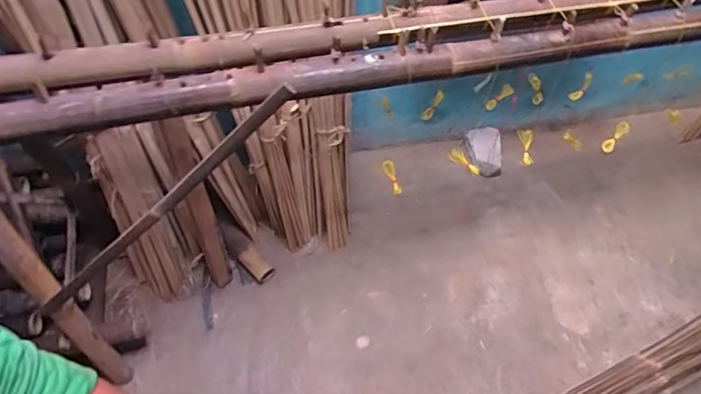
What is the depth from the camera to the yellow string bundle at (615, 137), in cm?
143.4
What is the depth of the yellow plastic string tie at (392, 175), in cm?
122.1
